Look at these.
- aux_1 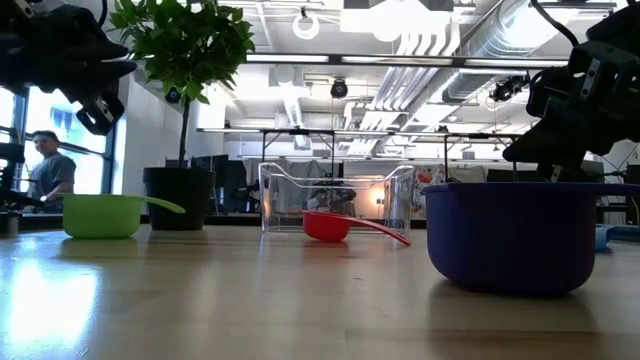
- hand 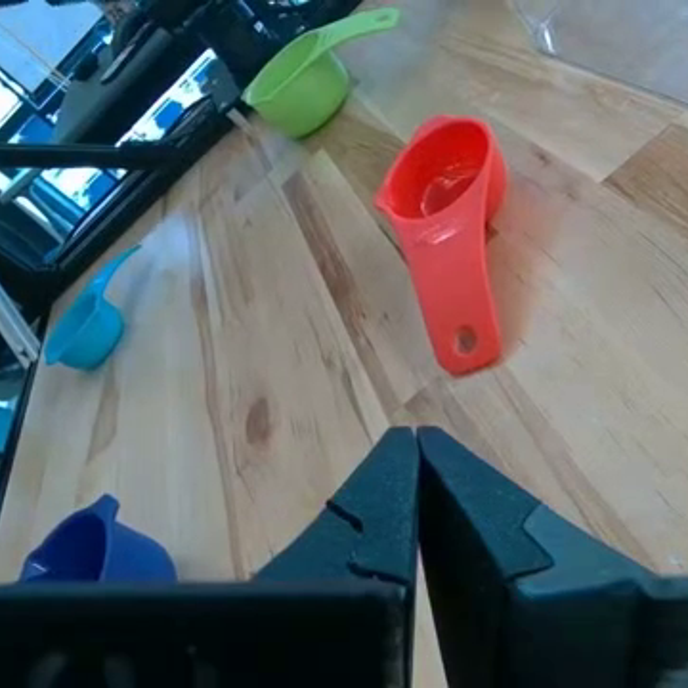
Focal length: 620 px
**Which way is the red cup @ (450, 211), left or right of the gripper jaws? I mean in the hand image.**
right

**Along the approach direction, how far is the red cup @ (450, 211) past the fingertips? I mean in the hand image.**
around 18.5 cm

